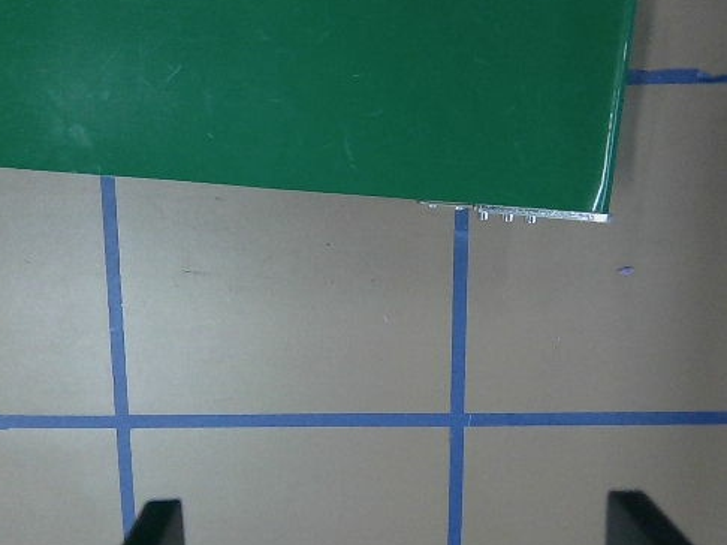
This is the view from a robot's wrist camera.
1. Which is at a greater distance from the camera, the spot at pixel (204, 238) or the spot at pixel (270, 32)? Answer in a sentence.
The spot at pixel (204, 238) is deeper.
2. When you look at this picture and think about how far things are from the camera, which would you say is nearer, the spot at pixel (618, 229) or the spot at pixel (600, 120)? Tell me briefly.
The spot at pixel (600, 120), I think.
3. quick check: the spot at pixel (94, 111) or the spot at pixel (599, 479) closer to cam? Answer in a sentence.
That's the spot at pixel (94, 111).
4. If I drew a straight line from the spot at pixel (270, 32) to the spot at pixel (204, 238), how long would it be (centimetres)? No need to be exact. Tell me briefly.
Somewhere around 16 cm.
5. Camera distance of the spot at pixel (581, 172) (centimetres)? No need to be exact. Tell me briefly.
Somewhere near 41 cm.
6. How far is the spot at pixel (600, 120) to the spot at pixel (599, 479) (centimetres)? No need to be exact. Tell me briefly.
Best guess: 28 cm.
